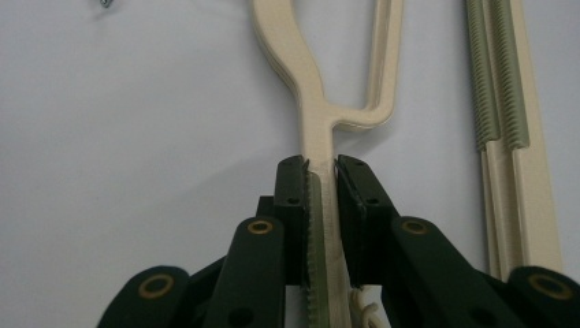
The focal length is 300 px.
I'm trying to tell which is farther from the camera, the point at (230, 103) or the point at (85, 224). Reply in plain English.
The point at (230, 103) is more distant.

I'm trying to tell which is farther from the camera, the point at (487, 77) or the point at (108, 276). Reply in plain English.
The point at (487, 77) is more distant.

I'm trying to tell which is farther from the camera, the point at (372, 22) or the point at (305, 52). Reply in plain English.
The point at (372, 22) is more distant.

